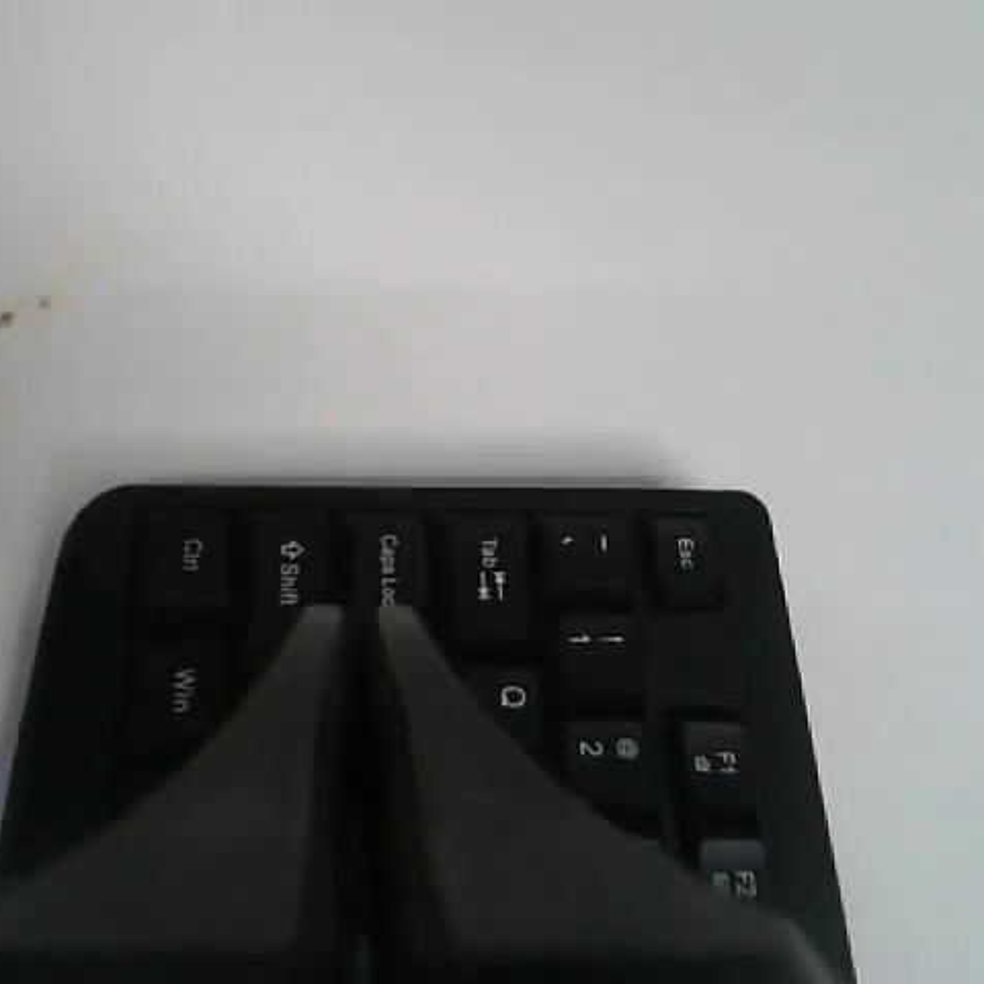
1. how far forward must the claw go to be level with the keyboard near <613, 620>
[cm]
Approx. 6.3 cm.
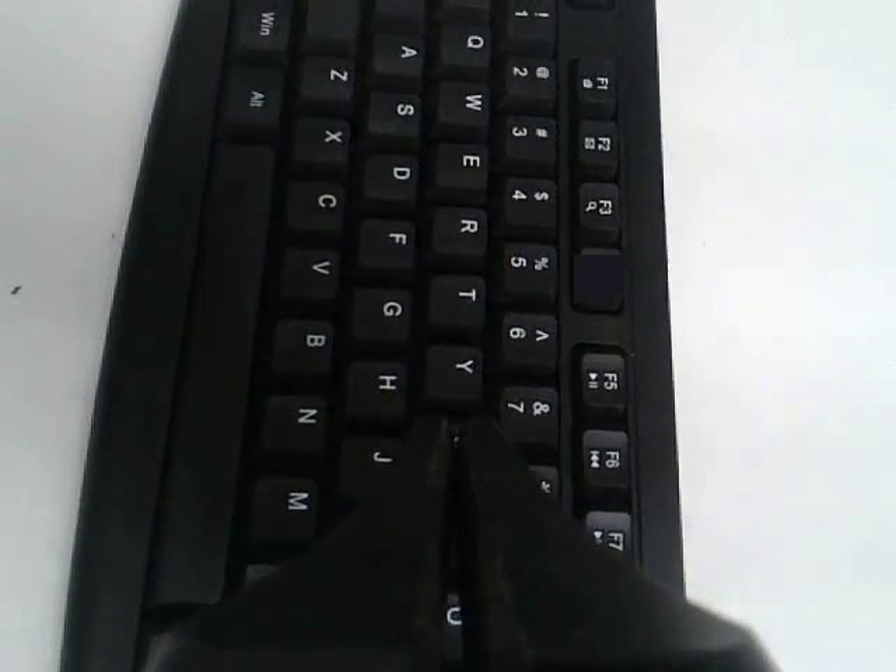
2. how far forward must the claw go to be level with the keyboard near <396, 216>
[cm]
Approx. 8.1 cm.
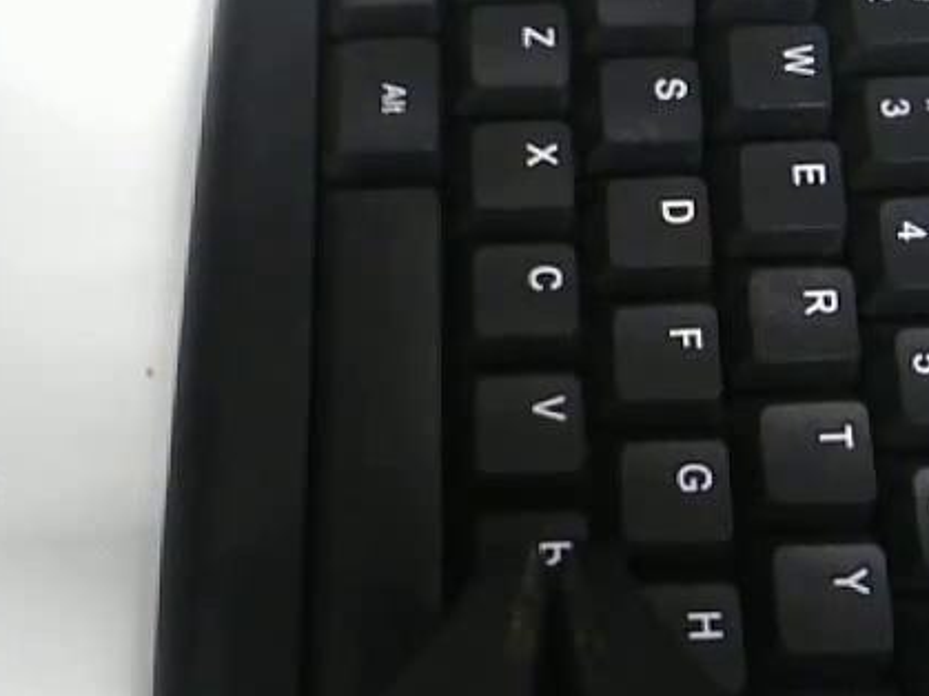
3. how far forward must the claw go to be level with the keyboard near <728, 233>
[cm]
Approx. 5.0 cm.
